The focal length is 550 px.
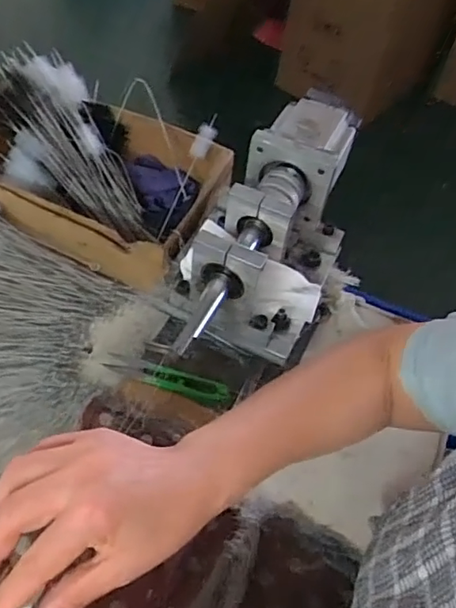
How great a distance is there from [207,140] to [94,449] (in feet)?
1.419

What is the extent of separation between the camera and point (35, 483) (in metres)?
0.299

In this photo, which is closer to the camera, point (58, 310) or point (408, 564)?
point (408, 564)

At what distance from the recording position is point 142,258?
1.877ft

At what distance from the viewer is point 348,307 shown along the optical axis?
2.073ft

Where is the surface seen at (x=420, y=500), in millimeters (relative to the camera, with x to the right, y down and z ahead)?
(115, 117, 337)

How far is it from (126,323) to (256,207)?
0.211m

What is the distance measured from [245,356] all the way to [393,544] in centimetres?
23.9

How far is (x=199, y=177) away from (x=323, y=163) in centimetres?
23.1

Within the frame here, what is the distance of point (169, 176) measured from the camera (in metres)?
0.673

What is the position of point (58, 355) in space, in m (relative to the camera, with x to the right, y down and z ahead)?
(-0.173, 0.052, 0.559)

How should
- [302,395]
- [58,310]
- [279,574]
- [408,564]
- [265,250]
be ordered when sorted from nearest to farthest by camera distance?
[408,564] < [302,395] < [279,574] < [265,250] < [58,310]

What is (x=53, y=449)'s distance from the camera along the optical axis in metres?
0.320

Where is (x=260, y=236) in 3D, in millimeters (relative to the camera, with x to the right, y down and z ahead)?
(29, -62, 503)

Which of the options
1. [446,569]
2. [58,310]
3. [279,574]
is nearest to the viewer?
[446,569]

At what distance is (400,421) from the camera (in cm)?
43.5

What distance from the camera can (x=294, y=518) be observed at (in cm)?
49.0

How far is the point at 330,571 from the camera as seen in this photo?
18.18 inches

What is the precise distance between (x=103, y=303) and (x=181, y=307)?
12.3cm

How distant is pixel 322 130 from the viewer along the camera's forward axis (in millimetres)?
545

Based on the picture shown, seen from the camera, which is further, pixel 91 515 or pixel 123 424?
pixel 123 424

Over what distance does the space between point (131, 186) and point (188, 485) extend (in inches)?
16.81

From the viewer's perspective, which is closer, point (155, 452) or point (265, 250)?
point (155, 452)
